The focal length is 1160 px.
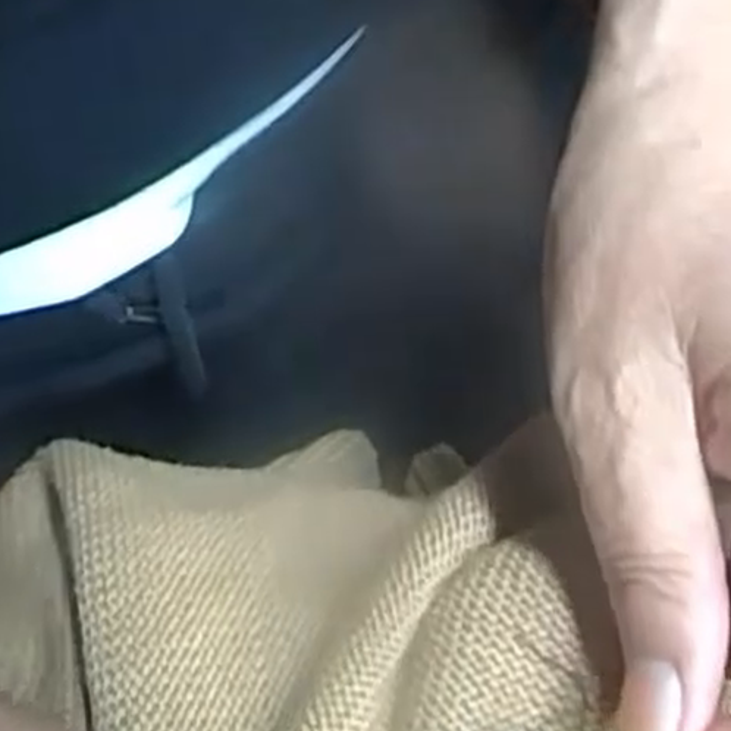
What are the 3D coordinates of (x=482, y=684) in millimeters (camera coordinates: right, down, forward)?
(20, 55, 202)

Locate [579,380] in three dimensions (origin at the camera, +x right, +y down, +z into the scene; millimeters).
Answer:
(35, 3, 188)

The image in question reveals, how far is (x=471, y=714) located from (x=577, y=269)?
0.256 feet

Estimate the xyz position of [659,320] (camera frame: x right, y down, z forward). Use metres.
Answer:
(0.047, -0.007, 0.183)

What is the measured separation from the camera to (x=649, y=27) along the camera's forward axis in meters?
0.209

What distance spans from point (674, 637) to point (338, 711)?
0.057m

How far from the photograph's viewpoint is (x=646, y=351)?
0.598ft

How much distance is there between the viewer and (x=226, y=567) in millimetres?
228

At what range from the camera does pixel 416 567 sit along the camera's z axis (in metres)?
0.217

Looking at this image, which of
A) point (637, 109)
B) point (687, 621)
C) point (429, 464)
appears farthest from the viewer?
point (429, 464)

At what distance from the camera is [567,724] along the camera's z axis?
200mm

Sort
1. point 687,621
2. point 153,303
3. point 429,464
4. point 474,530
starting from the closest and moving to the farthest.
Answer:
point 687,621
point 474,530
point 153,303
point 429,464

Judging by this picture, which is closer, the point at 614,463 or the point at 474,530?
the point at 614,463

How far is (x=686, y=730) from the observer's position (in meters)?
0.178

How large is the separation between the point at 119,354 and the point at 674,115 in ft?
0.535

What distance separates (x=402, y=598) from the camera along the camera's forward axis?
0.212 meters

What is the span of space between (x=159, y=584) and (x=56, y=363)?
0.327 ft

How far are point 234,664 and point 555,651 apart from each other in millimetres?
59

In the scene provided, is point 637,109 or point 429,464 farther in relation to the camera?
point 429,464

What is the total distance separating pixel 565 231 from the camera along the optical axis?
20.1 cm

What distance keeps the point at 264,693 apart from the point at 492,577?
0.047 m

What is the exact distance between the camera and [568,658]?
0.204 m
